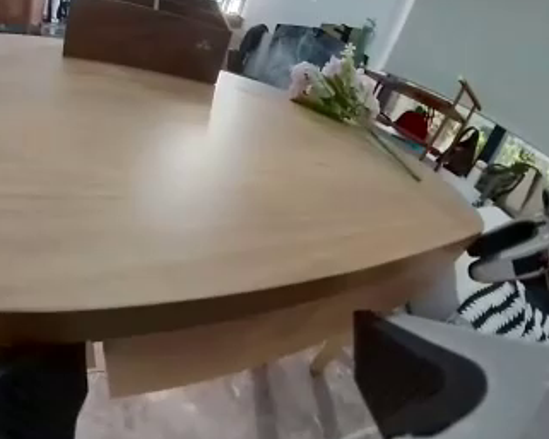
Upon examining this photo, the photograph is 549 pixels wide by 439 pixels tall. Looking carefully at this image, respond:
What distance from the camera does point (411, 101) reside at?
173.8cm

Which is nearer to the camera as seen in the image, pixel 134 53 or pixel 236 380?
pixel 134 53

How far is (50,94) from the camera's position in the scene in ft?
0.347

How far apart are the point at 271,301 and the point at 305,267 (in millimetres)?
16

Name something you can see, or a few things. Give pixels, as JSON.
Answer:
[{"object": "drawer", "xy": [224, 354]}]

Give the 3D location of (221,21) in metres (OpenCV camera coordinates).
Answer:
(-0.062, -0.267, 0.282)

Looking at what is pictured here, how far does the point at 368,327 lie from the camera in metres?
0.102

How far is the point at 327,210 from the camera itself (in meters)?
0.122

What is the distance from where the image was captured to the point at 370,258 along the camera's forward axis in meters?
0.119

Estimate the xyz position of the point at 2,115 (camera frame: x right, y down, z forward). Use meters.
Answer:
(-0.123, -0.045, 0.072)

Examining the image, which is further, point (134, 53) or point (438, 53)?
point (438, 53)

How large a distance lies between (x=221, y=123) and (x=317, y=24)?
8.128 ft

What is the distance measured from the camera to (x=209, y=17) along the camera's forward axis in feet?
1.004

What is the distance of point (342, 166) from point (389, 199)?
0.043 m

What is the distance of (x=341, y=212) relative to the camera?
12.7 centimetres

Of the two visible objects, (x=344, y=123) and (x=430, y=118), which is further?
(x=430, y=118)

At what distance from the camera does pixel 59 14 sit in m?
2.501

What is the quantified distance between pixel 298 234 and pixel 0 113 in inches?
5.77
